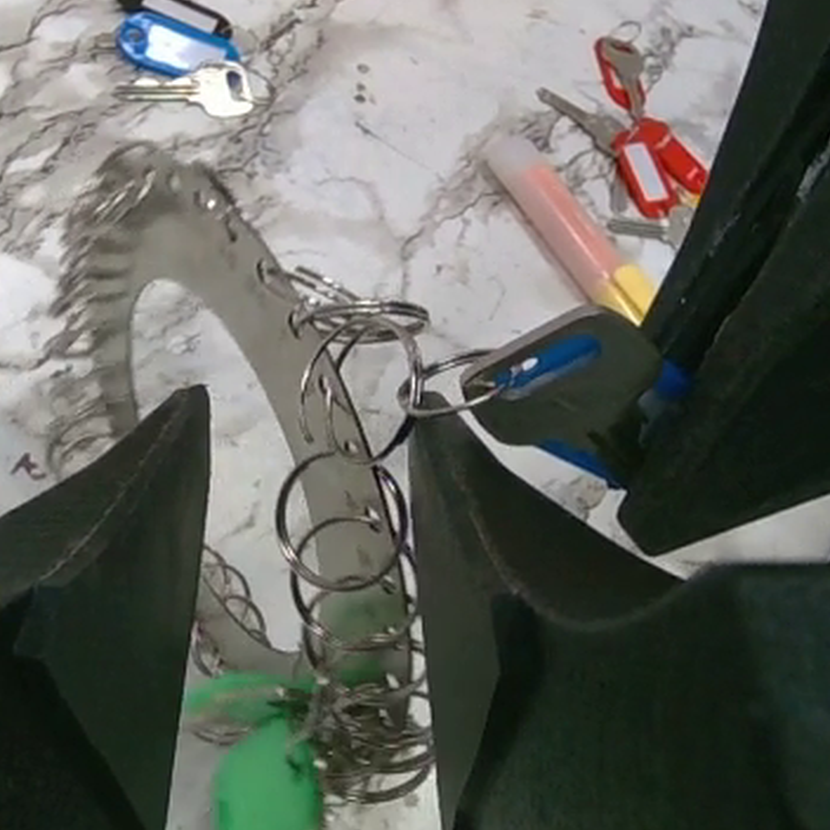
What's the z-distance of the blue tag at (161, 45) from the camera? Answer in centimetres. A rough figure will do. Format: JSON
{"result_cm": 36}
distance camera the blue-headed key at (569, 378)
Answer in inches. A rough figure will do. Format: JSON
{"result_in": 5}
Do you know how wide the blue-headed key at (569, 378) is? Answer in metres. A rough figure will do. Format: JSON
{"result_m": 0.02}
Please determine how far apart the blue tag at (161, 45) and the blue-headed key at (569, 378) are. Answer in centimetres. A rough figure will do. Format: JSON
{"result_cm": 28}
